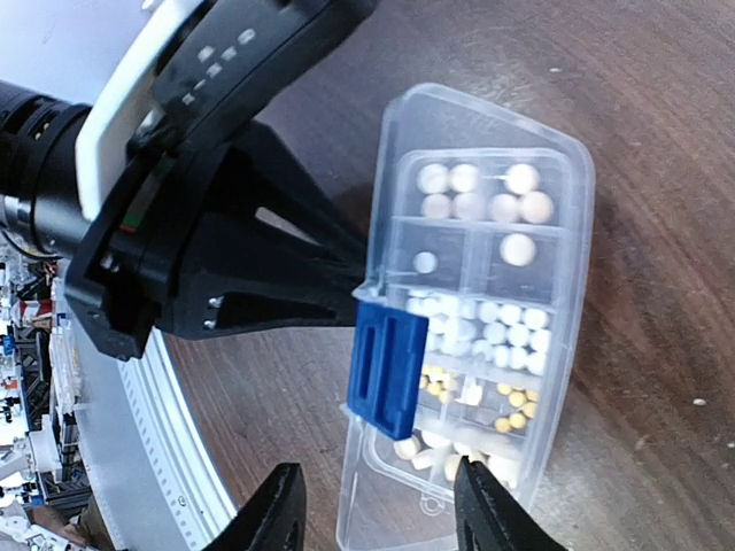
**What is the distance between the camera and the organizer box at (580, 230)?**
4.1 inches

**Which is farther from the spot the photo was taken from, the point at (115, 51) or the point at (120, 139)?**
the point at (115, 51)

**Which is closer: the point at (693, 381), the point at (49, 274)?**
the point at (693, 381)

**camera to the point at (402, 255) distance pls**
5.1 inches

**Let me check the distance from the point at (49, 274) to the organizer box at (580, 230).**
40.7 inches

**How far away does the point at (114, 180) sit from the point where this was shot?**
3.7 inches

**How much distance lies between the point at (114, 180) and the point at (115, 51), point to point?**
23.3 inches

